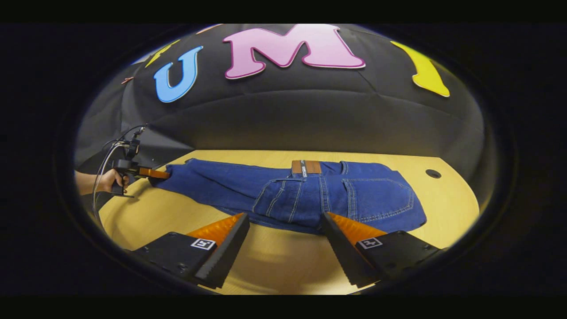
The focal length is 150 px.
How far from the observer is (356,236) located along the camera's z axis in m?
0.09

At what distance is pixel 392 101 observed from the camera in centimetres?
27.7

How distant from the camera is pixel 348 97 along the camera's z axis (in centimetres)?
32.2

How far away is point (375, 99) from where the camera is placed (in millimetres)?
294

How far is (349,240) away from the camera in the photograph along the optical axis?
8.2cm

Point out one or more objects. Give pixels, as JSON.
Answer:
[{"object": "wooden table", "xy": [274, 266]}, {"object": "black cloth wall", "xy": [310, 115]}, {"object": "grommet", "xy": [433, 173]}]

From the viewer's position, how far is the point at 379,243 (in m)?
0.06

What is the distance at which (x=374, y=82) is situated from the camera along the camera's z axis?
260 mm
